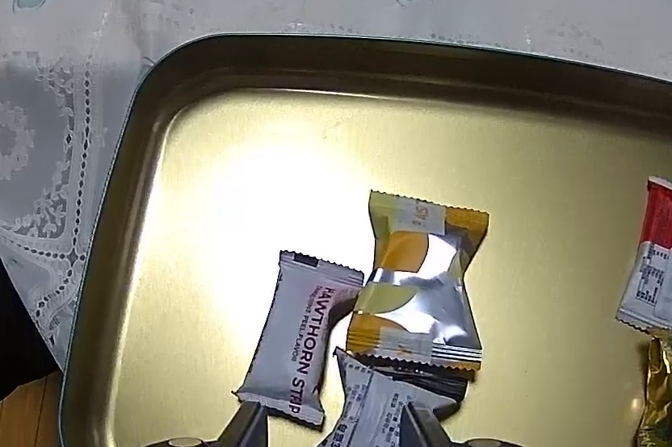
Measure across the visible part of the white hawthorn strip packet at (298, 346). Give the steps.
Real size ≈ 6.4 cm
Edge pixels: (276, 416), (326, 260)
Size in pixels = √((326 − 276)² + (416 − 260)²) = 164 px
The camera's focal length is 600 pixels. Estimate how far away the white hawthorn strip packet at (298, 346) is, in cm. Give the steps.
Depth = focal length × real size ÷ size in pixels = 600 × 6.4 ÷ 164 = 23.4 cm
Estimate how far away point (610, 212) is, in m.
0.255
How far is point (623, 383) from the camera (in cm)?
22.9
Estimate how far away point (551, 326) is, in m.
0.240
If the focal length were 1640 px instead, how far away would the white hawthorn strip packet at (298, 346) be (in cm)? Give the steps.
Depth = focal length × real size ÷ size in pixels = 1640 × 6.4 ÷ 164 = 64.0 cm
